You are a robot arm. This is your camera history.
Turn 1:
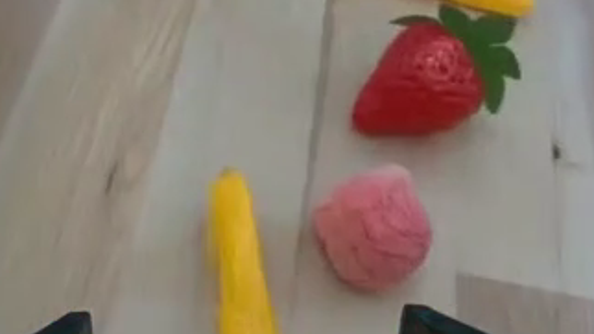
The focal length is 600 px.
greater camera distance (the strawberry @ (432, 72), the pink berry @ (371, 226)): the strawberry
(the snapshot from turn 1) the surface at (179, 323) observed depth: 14cm
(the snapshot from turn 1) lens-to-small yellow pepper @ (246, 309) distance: 14cm
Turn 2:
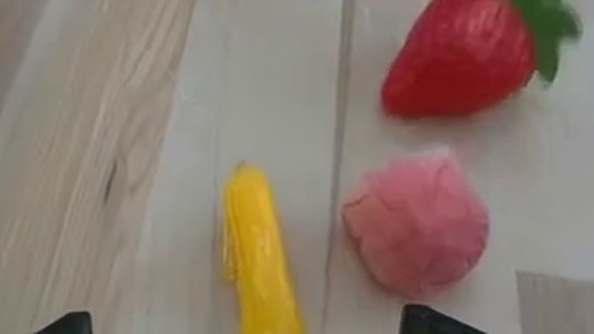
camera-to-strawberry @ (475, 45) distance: 15cm
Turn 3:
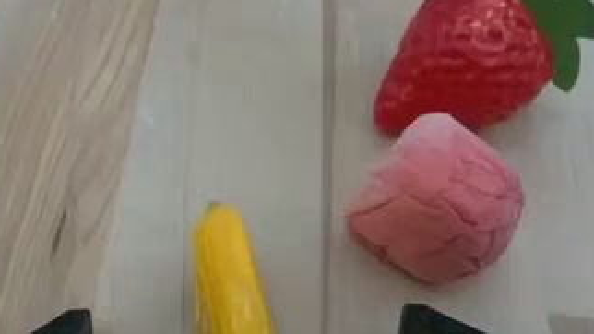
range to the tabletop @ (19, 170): 12cm
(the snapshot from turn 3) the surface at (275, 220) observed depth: 13cm
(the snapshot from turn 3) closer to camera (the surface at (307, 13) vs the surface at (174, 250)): the surface at (174, 250)
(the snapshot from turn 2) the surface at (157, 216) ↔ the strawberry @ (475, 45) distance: 8cm
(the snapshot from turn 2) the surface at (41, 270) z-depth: 13cm
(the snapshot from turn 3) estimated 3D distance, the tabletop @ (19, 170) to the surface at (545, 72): 11cm
